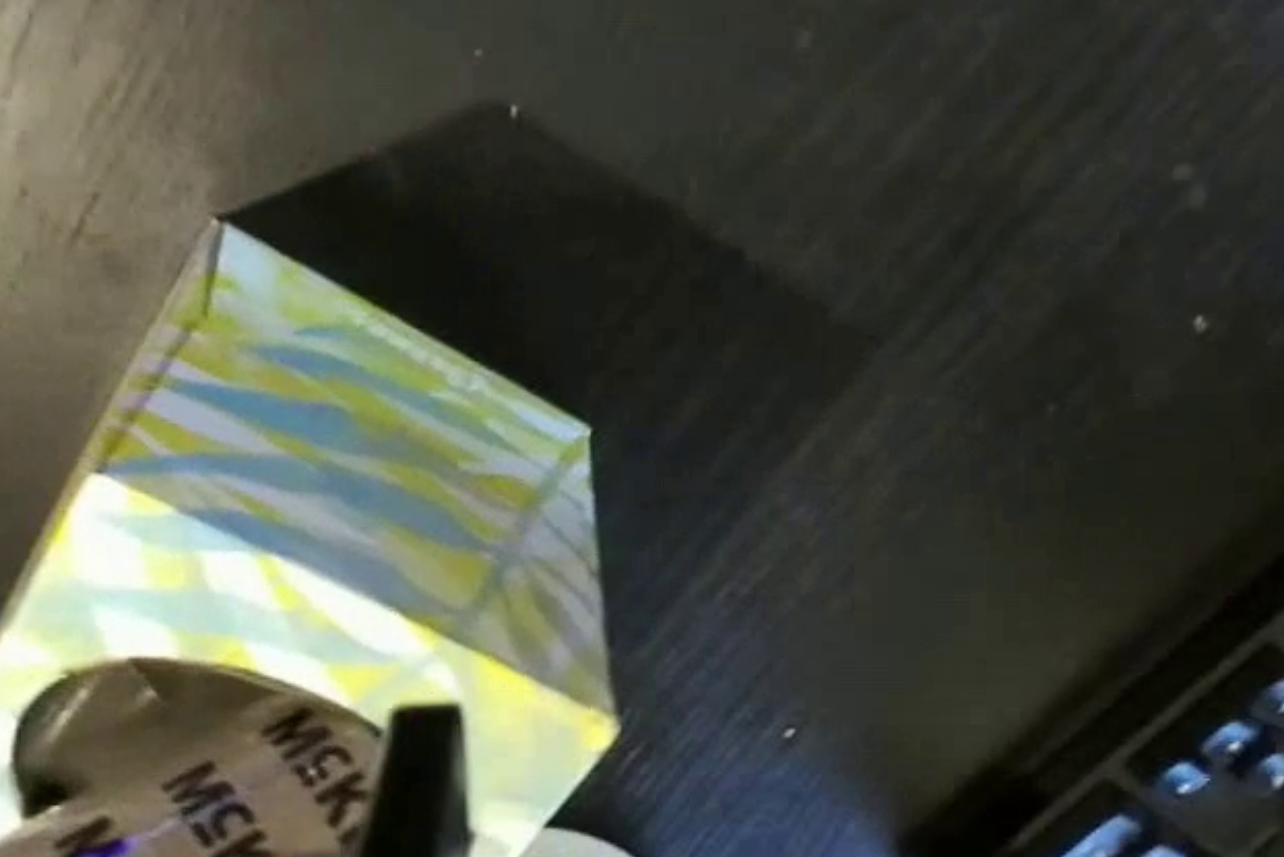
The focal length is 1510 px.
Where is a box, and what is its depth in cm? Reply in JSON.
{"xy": [329, 529], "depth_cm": 27.1}
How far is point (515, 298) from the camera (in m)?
0.365
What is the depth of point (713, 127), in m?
0.344
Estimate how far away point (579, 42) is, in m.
0.336
